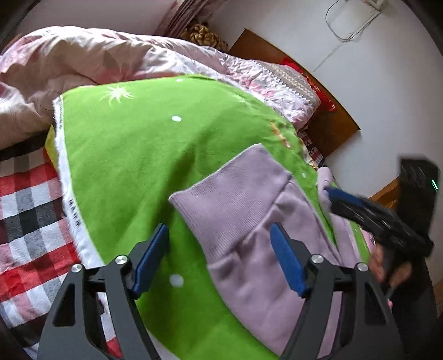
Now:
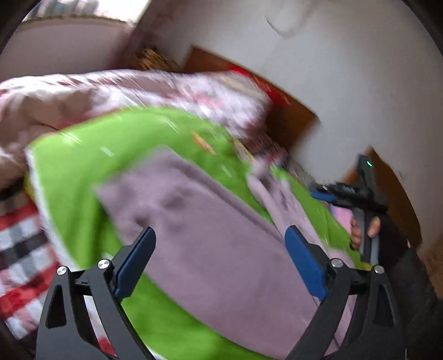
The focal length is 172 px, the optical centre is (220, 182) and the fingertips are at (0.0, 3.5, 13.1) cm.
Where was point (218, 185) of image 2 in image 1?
[303, 192]
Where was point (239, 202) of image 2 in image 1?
[317, 214]
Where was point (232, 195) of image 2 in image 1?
[312, 206]
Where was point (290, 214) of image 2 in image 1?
[347, 232]
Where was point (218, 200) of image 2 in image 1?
[309, 211]
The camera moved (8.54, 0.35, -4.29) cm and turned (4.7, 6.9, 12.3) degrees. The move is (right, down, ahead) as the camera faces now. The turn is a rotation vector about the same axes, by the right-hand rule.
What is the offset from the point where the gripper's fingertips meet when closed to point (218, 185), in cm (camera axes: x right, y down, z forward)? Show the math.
Match in image 1: (303, 192)
Lens distortion: too large to triangulate
Estimated depth ≈ 26.0 cm
Right of the camera = (x - centre x) · depth / focal length = (218 - 220) · 26.0 / 172 = -0.3 cm
Down from the camera = (y - centre y) · depth / focal length = (185 - 182) · 26.0 / 172 = 0.5 cm
Offset = (right, down, depth) - fingertips = (-0.3, 0.5, 26.0) - (0.0, 3.5, 13.1) = (-0.3, -3.0, 12.9) cm
Between the fingers? no
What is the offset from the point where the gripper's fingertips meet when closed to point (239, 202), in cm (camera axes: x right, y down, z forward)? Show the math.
Match in image 1: (317, 214)
Lens distortion: too large to triangulate
Estimated depth ≈ 25.9 cm
Right of the camera = (x - centre x) · depth / focal length = (239 - 220) · 25.9 / 172 = 2.9 cm
Down from the camera = (y - centre y) · depth / focal length = (202 - 182) · 25.9 / 172 = 3.0 cm
Offset = (right, down, depth) - fingertips = (2.9, 3.0, 25.9) - (0.0, 3.5, 13.1) = (2.9, -0.5, 12.8) cm
Between the fingers? no
